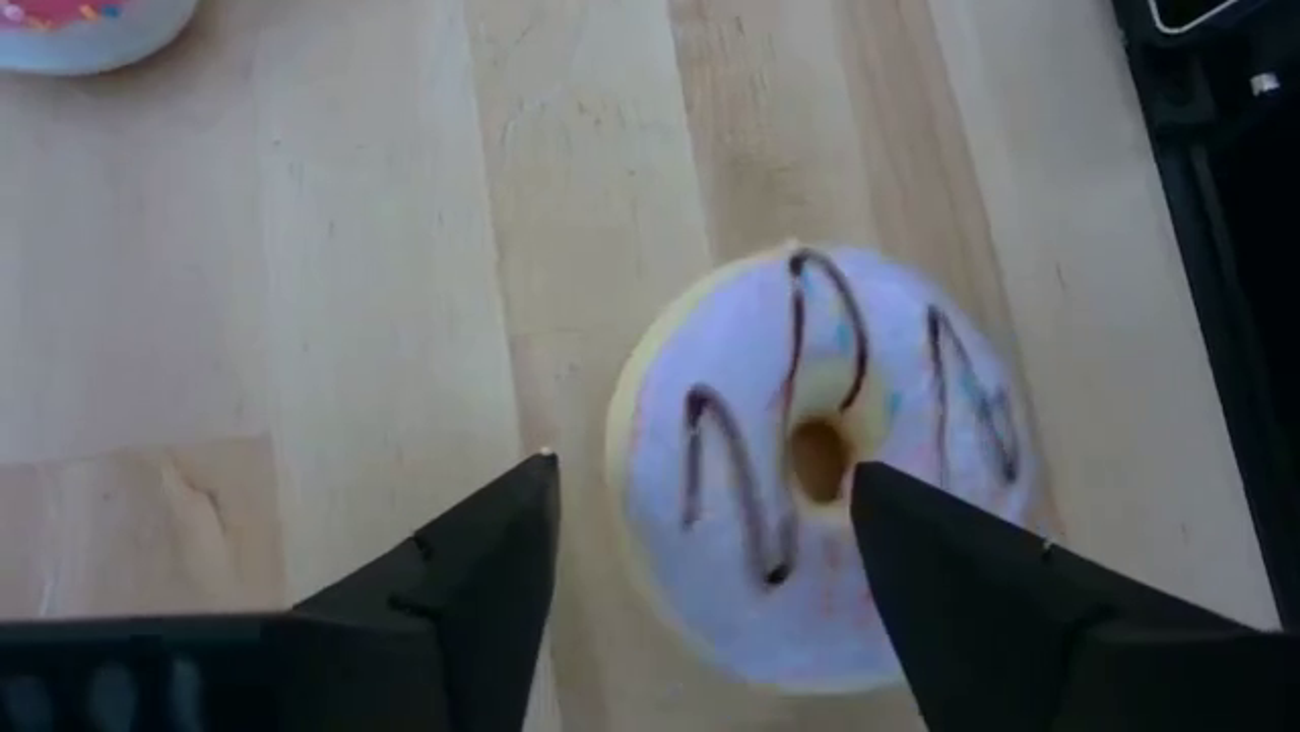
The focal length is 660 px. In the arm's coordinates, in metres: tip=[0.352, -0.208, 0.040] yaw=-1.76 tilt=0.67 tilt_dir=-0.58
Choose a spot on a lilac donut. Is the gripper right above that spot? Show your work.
Lilac donut: at (823, 466)
Going straight down, the gripper lands at: (717, 486)
Error right in the image ≈ 0.022 m
Error up in the image ≈ 0.004 m
Image right, in the arm's axes = (cos(yaw), sin(yaw)) = (cos(-1.76), sin(-1.76)) = (-0.188, -0.982)
Image up, in the arm's axes = (-sin(yaw), cos(yaw)) = (0.982, -0.188)
Move = error right × image right + error up × image up = 0.022 × (-0.188, -0.982) + 0.004 × (0.982, -0.188) = (0.000, -0.022) m
New position = tip + move = (0.352, -0.208) + (0.000, -0.022) = (0.352, -0.230) m
Length of the move = √(0.000² + (-0.022)²) = 0.022 m
Lined up (within 0.02 m)? 0.022 ≥ 0.02, so no
